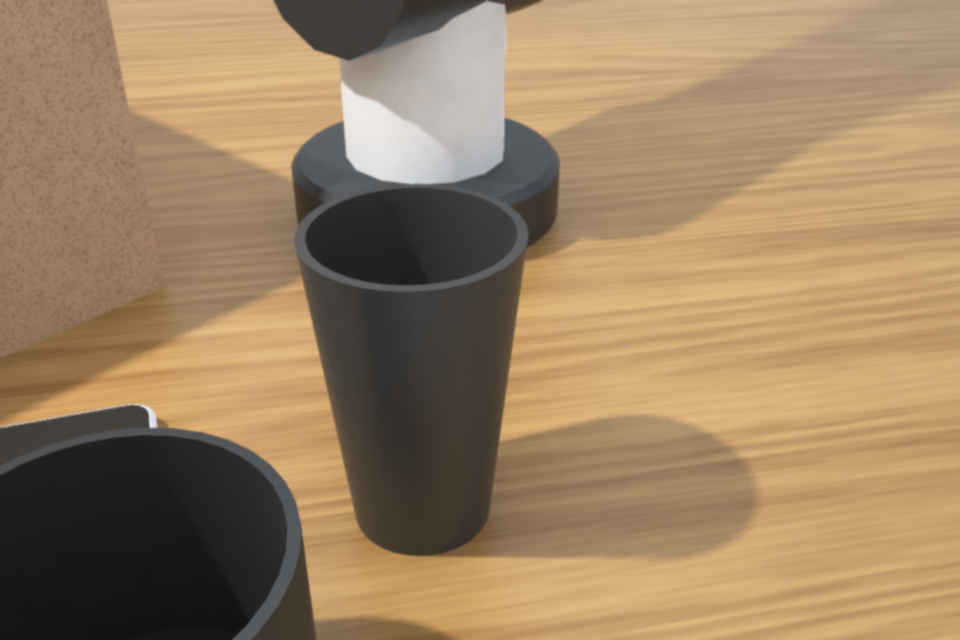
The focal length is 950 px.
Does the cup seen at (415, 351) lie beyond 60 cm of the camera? No
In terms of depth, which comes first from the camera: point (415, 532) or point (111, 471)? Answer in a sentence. Between point (415, 532) and point (111, 471), the lens is nearest to point (111, 471).
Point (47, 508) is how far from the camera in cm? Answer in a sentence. The distance between the camera and point (47, 508) comes out to 23.7 cm.
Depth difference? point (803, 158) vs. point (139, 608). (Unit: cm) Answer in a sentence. With point (139, 608) set to zero depth, point (803, 158) sits at 31.0 cm.
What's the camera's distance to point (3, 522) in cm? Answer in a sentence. The depth of point (3, 522) is 22.9 cm.
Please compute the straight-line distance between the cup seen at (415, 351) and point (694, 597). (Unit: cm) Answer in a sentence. A string stretched from the cup seen at (415, 351) to point (694, 597) would measure 11.9 cm.
